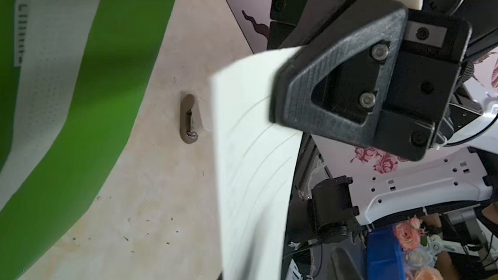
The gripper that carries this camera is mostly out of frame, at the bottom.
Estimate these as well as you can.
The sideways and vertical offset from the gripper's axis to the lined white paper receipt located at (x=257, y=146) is 0.3 inches to the left and 1.6 inches up.
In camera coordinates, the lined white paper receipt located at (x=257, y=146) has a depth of 3.3 inches.
